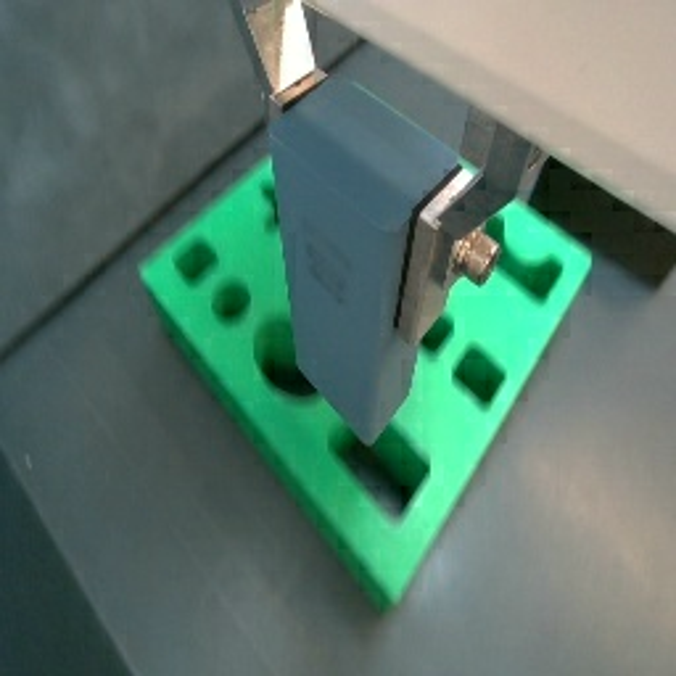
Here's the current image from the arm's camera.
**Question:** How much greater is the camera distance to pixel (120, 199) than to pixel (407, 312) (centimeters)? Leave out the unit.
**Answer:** 22.3

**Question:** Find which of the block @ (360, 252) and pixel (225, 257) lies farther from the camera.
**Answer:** pixel (225, 257)

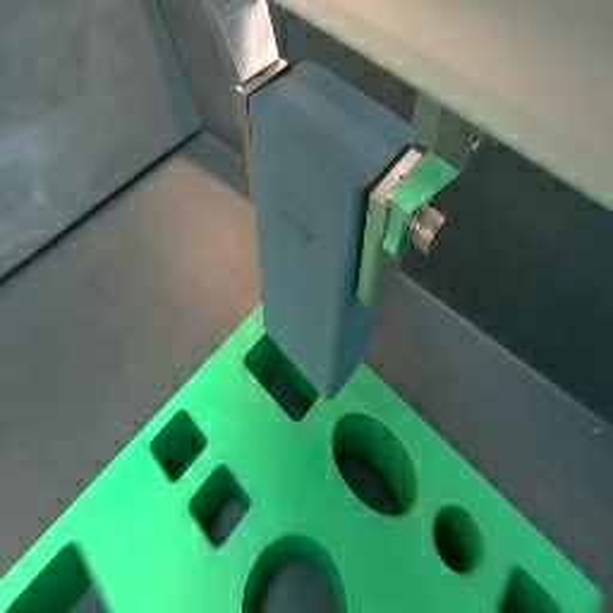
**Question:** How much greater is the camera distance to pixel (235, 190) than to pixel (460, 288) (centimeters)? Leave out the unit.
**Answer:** 8.8

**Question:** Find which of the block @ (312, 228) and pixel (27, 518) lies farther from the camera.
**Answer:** pixel (27, 518)

